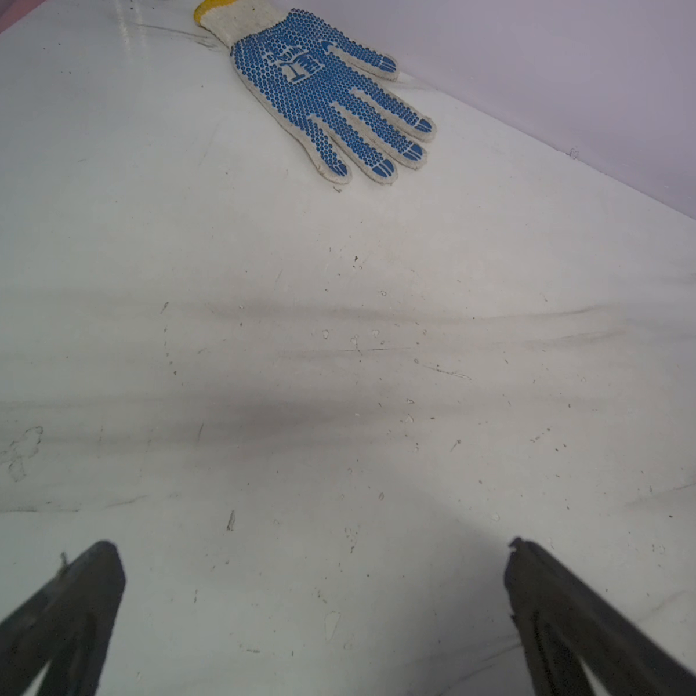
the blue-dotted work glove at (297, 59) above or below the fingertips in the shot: above
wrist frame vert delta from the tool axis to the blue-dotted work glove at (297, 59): 6 inches up
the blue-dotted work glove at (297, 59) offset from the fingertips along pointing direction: 14 inches
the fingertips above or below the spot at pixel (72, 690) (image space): above
